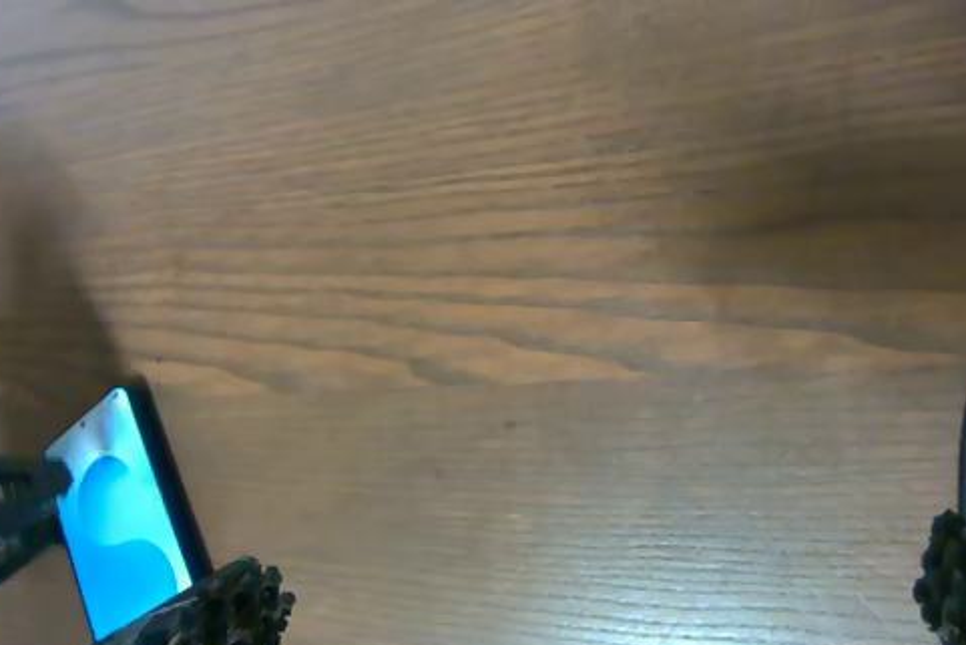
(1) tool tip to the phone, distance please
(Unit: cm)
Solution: 31.2
